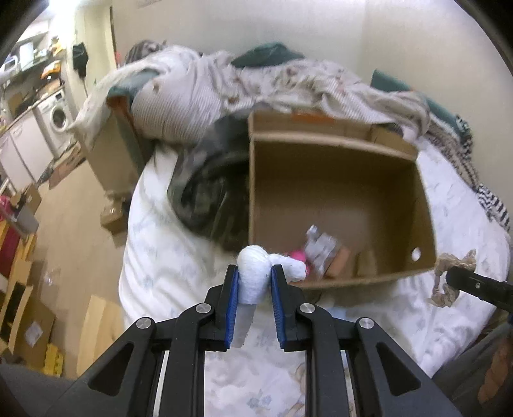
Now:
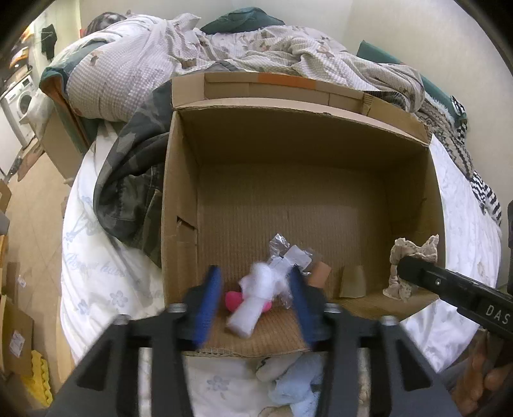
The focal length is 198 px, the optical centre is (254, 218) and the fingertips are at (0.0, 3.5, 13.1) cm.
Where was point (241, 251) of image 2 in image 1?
[286, 239]
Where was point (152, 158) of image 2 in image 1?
[218, 171]
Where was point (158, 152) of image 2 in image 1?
[224, 168]
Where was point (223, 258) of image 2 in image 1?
[274, 243]
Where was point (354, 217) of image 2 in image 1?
[366, 217]
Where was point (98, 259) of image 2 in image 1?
[168, 243]
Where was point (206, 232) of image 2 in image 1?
[262, 225]
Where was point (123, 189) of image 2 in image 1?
[197, 191]
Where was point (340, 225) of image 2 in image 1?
[356, 222]
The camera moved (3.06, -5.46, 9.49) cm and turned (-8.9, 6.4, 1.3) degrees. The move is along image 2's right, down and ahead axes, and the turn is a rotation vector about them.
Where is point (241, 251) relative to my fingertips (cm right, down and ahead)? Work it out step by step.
In image 1: (286, 239)
Lens distortion: small
Corrected for the turn = (286, 239) rotated by (8.9, -6.4, -1.3) degrees = (264, 208)
Shift in y = 208 − 251 = -43 px
Pixels from centre = 208 − 218 = -10 px
Depth = (focal length × move down − pixels from centre × move ahead) / shift = (198 × (-5.46) − (-10) × 9.49) / (-43) = (-1081.08 − (-94.9)) / (-43) = -986.18 / (-43) = 22.9 cm
Right of the camera = (x − centre x) × depth / focal length = (241 − 254) × 22.9 / 198 = -1.5 cm
Down from the camera = (y − centre y) × depth / focal length = (251 − 218) × 22.9 / 198 = 3.8 cm
Offset = (right, down, depth) − fingertips = (-1.5, 3.8, 22.9) − (0.0, 3.5, 13.1) = (-1.5, 0.3, 9.8) cm
Would the fingertips close on that exact spot? no
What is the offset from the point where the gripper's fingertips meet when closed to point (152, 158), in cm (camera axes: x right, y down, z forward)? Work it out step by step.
In image 1: (218, 171)
Lens distortion: too large to triangulate
Estimated depth ≈ 22.1 cm
Right of the camera ≈ -13.1 cm
Down from the camera ≈ -7.7 cm
Offset = (right, down, depth) − fingertips = (-13.1, -7.7, 22.1) − (0.0, 3.5, 13.1) = (-13.1, -11.2, 9.0) cm
Would the fingertips close on that exact spot? no
